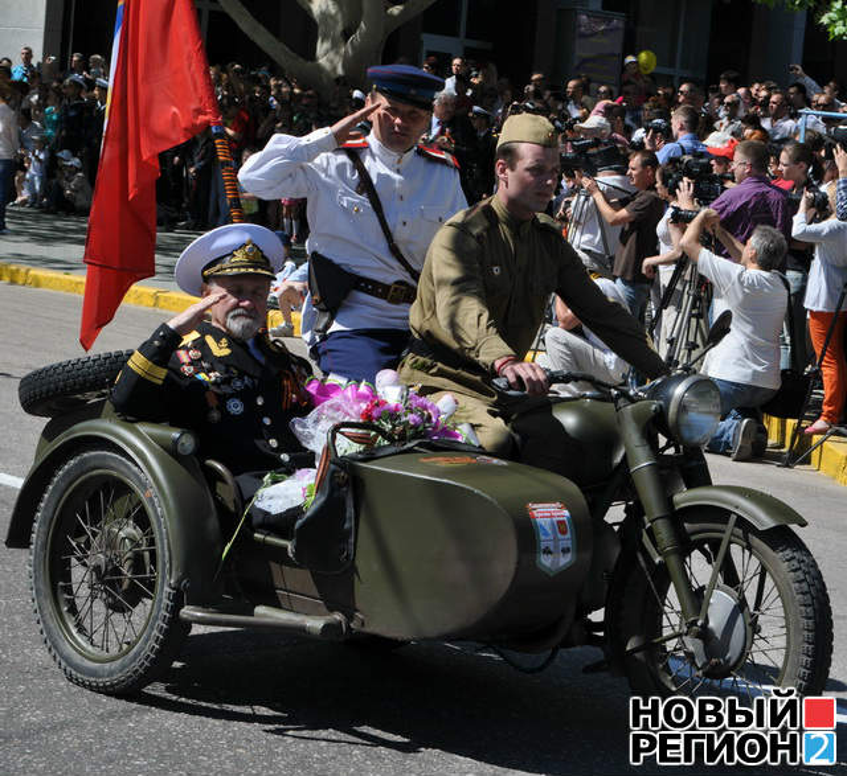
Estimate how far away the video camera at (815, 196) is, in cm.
1091.4
